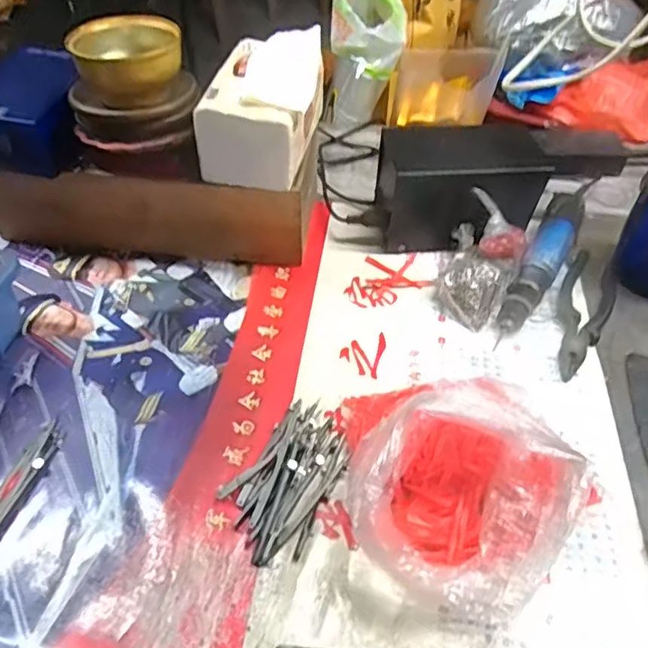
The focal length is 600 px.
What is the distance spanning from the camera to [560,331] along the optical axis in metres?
0.577

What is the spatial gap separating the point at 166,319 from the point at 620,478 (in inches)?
16.70

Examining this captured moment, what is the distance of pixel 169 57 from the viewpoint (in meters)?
0.537

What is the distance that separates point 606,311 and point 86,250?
54.4cm

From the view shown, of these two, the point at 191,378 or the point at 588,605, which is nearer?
the point at 588,605

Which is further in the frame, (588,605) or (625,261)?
(625,261)

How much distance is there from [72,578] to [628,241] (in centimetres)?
57.6

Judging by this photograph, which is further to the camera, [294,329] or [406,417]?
[294,329]

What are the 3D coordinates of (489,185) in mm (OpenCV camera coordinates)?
(168, -141, 613)

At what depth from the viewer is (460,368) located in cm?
55.0

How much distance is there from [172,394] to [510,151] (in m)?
0.409

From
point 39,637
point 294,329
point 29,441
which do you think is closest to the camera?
point 39,637

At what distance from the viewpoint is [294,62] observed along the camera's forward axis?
1.774 feet

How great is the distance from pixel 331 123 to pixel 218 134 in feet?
1.051

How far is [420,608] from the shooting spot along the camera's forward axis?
408mm

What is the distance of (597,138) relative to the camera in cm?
75.2

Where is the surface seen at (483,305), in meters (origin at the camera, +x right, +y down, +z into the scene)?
(0.153, -0.018, 0.579)

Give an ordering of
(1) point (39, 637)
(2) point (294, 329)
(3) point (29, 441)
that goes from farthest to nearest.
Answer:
(2) point (294, 329) → (3) point (29, 441) → (1) point (39, 637)

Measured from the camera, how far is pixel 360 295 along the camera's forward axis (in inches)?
24.06

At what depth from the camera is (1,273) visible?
0.517 m

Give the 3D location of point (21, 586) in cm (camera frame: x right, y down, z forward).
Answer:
(-21.0, 18.2, 41.7)

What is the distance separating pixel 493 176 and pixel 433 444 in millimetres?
295

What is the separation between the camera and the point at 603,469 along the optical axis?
0.481 metres
